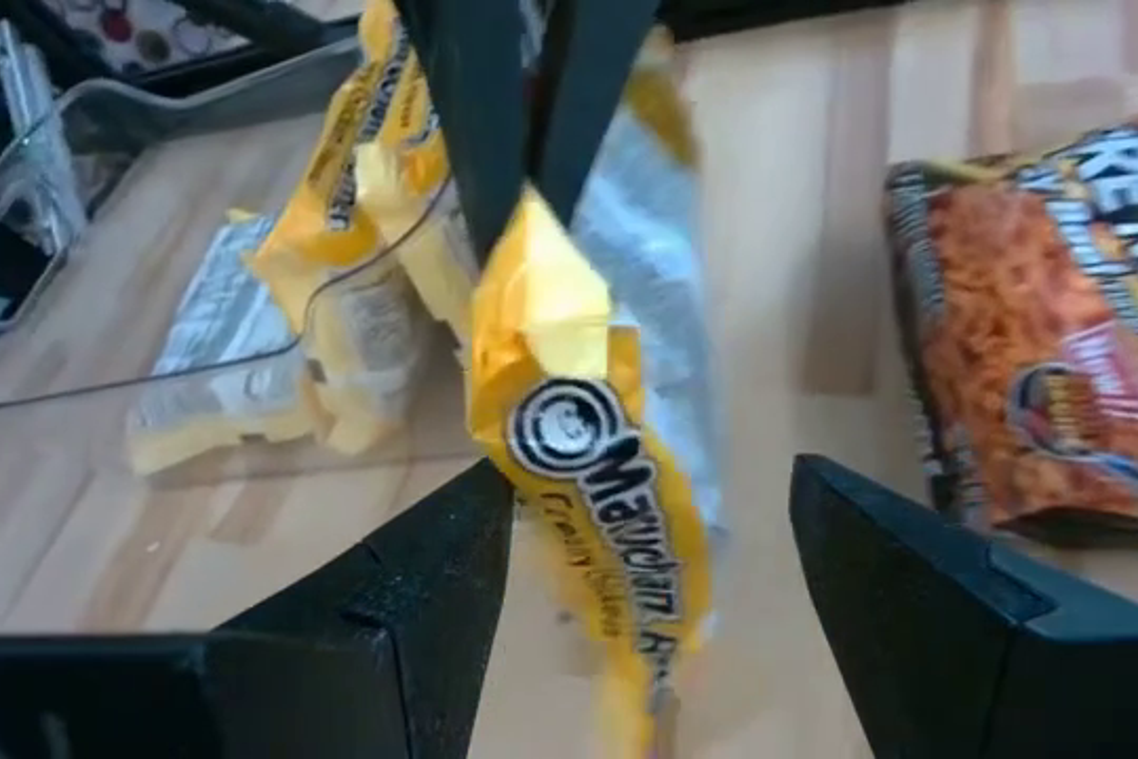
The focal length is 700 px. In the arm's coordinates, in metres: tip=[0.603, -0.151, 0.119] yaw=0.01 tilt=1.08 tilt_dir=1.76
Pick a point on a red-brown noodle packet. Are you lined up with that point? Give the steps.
Red-brown noodle packet: at (1113, 361)
Where the gripper would land if lowered straight down: (667, 495)
Error right in the image ≈ 0.094 m
Error up in the image ≈ 0.049 m
Image right, in the arm's axes = (cos(yaw), sin(yaw)) = (cos(0.01), sin(0.01)) = (1.000, 0.010)
Image up, in the arm's axes = (-sin(yaw), cos(yaw)) = (-0.010, 1.000)
Move = error right × image right + error up × image up = 0.094 × (1.000, 0.010) + 0.049 × (-0.010, 1.000) = (0.094, 0.050) m
Goal = tip + move = (0.603, -0.151) + (0.094, 0.050) = (0.697, -0.101) m
Distance to move = √(0.094² + 0.050²) = 0.106 m
Lined up (within 0.02 m)? 0.106 ≥ 0.02, so no
